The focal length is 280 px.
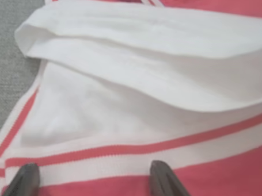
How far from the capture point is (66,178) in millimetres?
100

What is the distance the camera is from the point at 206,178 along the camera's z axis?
108 mm

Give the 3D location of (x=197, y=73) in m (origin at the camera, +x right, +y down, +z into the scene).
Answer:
(0.026, -0.009, 0.119)

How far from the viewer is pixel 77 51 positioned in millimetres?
126

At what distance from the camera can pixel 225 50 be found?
117mm

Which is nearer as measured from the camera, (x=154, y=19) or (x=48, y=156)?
(x=48, y=156)

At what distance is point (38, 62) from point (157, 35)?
58 millimetres

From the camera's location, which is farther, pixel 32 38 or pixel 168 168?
pixel 32 38

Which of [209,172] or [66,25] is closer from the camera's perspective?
[209,172]

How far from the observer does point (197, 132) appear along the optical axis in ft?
0.381

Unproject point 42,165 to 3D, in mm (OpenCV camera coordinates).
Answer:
(-34, 26, 103)

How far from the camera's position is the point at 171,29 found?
126 millimetres

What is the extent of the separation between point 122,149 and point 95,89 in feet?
0.090

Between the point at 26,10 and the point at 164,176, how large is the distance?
12.4 centimetres

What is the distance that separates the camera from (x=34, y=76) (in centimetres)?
13.3

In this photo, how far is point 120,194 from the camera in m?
0.099

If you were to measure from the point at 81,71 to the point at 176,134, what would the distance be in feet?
0.155

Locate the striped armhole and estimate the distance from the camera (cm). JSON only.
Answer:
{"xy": [93, 157], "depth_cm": 10.6}
